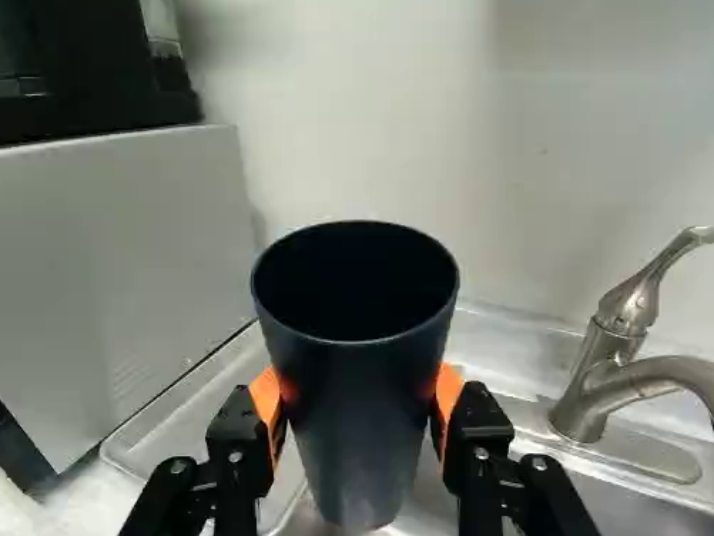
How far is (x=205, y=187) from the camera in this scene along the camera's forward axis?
0.44 meters

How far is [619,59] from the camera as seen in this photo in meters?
0.35

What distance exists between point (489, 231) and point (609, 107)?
170mm

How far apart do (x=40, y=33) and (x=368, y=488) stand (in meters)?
0.43

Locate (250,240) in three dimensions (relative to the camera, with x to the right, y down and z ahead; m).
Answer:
(-0.168, -0.042, 0.541)

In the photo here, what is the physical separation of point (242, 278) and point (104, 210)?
229mm

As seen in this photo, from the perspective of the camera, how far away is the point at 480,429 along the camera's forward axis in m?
0.12

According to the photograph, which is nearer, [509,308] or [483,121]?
[483,121]

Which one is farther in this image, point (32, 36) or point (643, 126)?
point (643, 126)

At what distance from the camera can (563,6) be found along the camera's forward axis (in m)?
0.35

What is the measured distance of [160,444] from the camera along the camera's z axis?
379mm

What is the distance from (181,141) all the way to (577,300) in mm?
522

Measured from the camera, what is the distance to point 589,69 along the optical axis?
1.185ft

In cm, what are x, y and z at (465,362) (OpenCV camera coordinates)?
(16.5, 14.5, 50.9)

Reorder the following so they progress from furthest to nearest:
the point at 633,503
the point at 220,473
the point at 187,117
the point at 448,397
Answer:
1. the point at 187,117
2. the point at 633,503
3. the point at 448,397
4. the point at 220,473

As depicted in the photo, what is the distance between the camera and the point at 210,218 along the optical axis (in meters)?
0.46

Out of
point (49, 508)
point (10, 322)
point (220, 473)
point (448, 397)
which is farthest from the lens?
point (49, 508)

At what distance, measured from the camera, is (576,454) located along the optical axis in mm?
365

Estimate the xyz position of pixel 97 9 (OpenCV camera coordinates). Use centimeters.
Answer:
(-24.2, -24.0, 33.4)

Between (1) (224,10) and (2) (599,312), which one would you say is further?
(1) (224,10)

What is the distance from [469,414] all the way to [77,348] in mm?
371

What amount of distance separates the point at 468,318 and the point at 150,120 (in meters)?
0.47

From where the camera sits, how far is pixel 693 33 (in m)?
0.32
